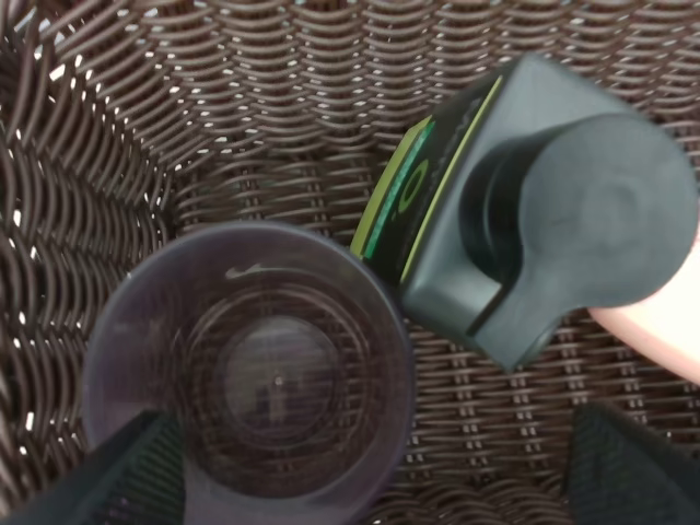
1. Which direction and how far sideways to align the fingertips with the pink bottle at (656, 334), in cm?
Best guess: 8.9 cm to the right.
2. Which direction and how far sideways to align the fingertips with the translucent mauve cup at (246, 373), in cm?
Best guess: 4.1 cm to the left.
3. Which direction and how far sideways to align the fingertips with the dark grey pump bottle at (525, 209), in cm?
Best guess: 2.4 cm to the right.
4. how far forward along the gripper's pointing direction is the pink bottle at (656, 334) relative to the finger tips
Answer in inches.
3.0 in along the approach axis.
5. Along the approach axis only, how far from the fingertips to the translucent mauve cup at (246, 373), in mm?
About 95 mm.
